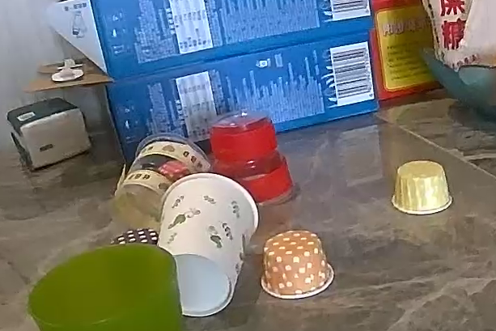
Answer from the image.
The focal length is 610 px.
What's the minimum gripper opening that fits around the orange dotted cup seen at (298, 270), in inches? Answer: 1.7
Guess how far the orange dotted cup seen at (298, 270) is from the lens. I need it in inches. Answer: 15.2
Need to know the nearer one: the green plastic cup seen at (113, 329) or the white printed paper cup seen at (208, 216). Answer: green plastic cup
